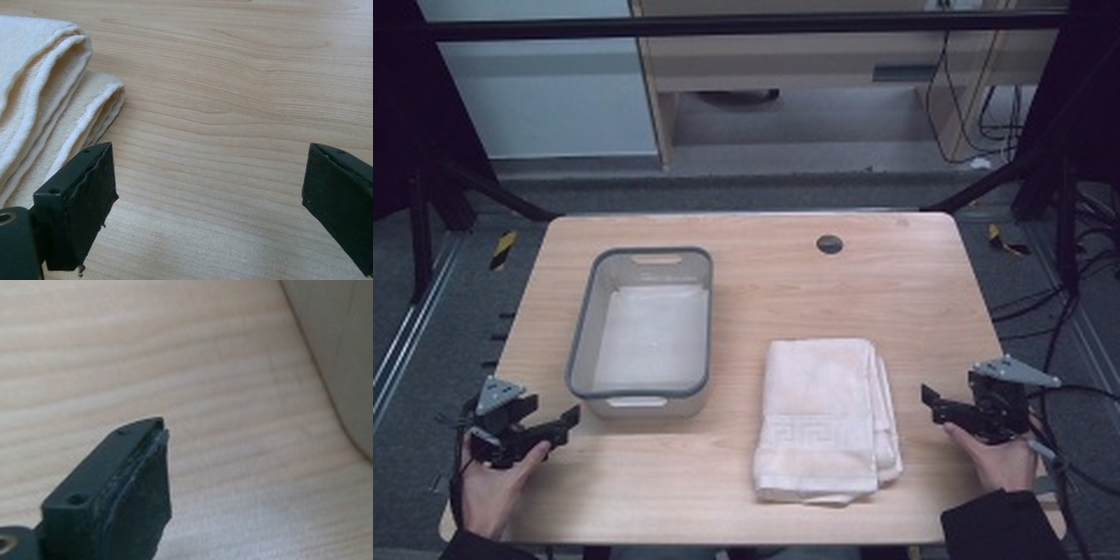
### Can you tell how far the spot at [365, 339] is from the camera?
115 millimeters

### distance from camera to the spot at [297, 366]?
170 millimeters

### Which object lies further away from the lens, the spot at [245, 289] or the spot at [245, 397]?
the spot at [245, 289]

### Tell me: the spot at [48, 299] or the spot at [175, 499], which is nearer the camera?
the spot at [175, 499]

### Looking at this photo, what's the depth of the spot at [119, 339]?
182 millimeters

